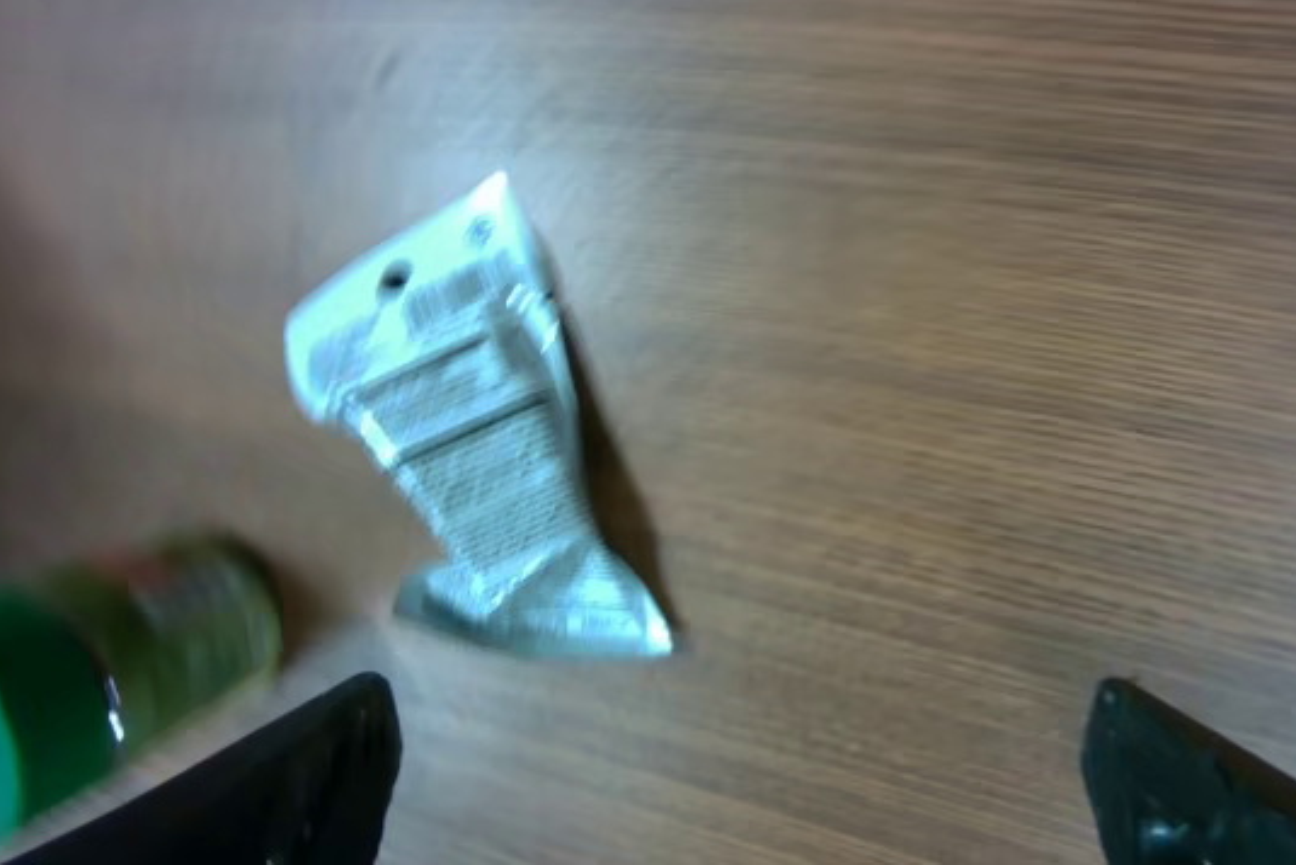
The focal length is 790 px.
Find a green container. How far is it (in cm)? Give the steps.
Position in the image: (115, 645)
Edges: (42, 576), (144, 747)
Size in pixels = √((144 − 42)² + (747 − 576)²) = 199 px
Physical size ≈ 5.5 cm
Distance from the camera = focal length × physical size ÷ size in pixels = 790 × 5.5 ÷ 199 = 21.8 cm
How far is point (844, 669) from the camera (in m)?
0.22
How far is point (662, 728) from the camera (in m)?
0.24
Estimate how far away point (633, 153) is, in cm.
21.6
